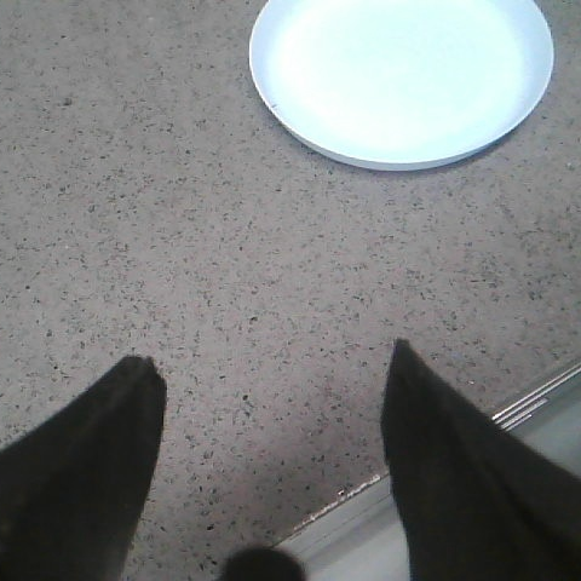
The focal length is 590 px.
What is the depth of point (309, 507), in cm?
26.5
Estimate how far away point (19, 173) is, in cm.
36.9
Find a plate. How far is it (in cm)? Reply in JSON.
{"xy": [384, 84], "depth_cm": 37.4}
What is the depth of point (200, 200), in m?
0.348
